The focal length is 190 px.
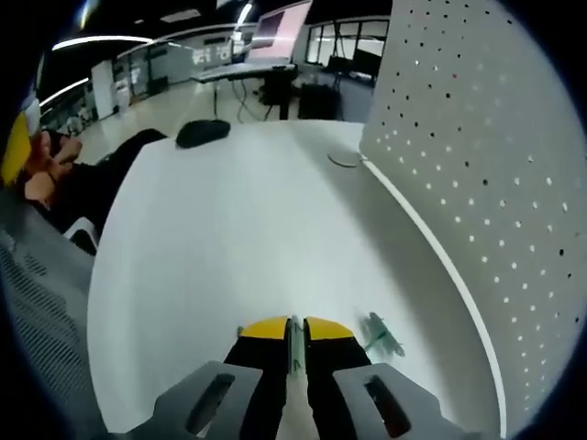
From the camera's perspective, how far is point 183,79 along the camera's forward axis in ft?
10.15

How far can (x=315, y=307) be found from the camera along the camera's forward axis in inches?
5.34

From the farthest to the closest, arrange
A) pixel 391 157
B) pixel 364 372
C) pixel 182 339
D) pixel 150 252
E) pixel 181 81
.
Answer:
pixel 181 81, pixel 391 157, pixel 150 252, pixel 182 339, pixel 364 372

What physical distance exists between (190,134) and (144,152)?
111 mm

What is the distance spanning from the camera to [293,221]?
18.8 centimetres

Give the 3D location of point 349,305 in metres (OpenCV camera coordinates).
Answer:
(0.041, 0.062, 0.138)

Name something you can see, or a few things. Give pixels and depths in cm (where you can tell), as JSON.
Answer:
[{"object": "white table", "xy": [230, 238], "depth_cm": 16.7}, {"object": "screen", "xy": [276, 36]}, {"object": "thin greenish metal hook", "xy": [293, 353]}, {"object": "board", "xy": [487, 165]}]

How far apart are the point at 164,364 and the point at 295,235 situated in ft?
0.52

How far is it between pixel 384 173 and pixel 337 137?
5.39 inches

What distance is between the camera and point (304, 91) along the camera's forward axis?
2.01 meters

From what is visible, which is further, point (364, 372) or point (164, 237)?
point (164, 237)

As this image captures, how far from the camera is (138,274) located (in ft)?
0.42

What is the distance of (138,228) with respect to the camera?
0.524 ft

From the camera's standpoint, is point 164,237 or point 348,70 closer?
point 164,237

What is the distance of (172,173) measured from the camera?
22.3cm

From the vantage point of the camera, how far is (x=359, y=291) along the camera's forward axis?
147mm

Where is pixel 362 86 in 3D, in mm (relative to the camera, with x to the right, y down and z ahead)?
(709, -1498, 1593)

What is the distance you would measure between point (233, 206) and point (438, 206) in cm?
22.1
